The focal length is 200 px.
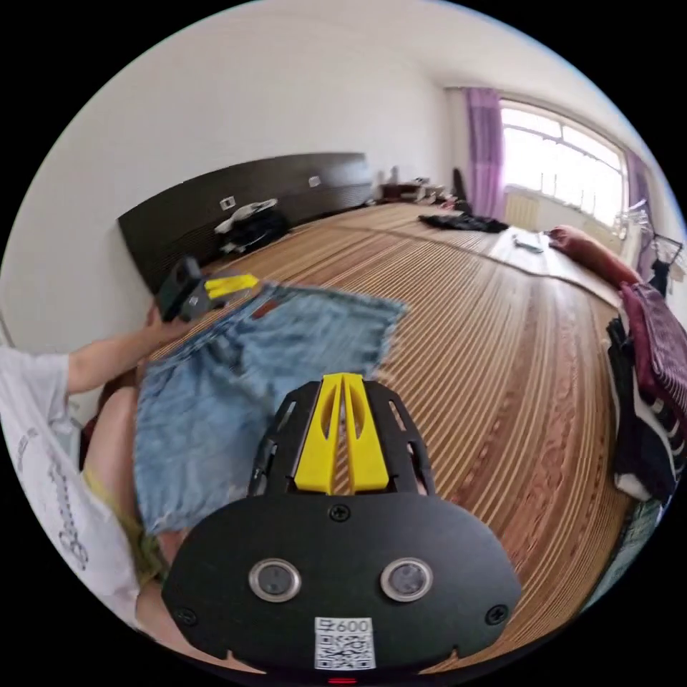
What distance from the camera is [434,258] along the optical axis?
1.959 feet

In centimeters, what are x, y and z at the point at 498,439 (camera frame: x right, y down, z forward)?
(21.7, 12.3, 21.5)

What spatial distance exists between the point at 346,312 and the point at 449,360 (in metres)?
0.24

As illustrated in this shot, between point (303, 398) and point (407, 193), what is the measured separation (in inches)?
100.65

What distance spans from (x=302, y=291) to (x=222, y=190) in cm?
134.4

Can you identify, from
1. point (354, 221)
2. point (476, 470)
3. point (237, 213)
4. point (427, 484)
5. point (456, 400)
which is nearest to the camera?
point (427, 484)

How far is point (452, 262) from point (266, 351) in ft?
2.01

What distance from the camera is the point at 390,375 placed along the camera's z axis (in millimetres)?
321

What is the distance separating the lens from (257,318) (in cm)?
47.1

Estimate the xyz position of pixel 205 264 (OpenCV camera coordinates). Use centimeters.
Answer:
(-98.6, -61.7, 115.9)

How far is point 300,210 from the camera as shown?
145.9cm

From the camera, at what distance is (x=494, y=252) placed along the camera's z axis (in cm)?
61.4

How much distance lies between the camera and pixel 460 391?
0.28 metres

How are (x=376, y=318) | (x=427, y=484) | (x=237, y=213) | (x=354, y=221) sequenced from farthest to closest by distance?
(x=354, y=221), (x=237, y=213), (x=376, y=318), (x=427, y=484)

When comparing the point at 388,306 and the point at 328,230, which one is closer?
the point at 388,306

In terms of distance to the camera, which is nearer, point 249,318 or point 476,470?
point 476,470

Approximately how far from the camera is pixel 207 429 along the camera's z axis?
0.28m

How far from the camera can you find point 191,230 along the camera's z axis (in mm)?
1003

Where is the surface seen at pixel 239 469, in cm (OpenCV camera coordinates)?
(-14.8, 16.8, 23.4)

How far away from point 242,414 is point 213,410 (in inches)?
2.77

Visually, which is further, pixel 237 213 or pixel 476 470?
pixel 237 213

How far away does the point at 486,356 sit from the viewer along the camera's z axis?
31.0cm

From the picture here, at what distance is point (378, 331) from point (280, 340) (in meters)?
0.20
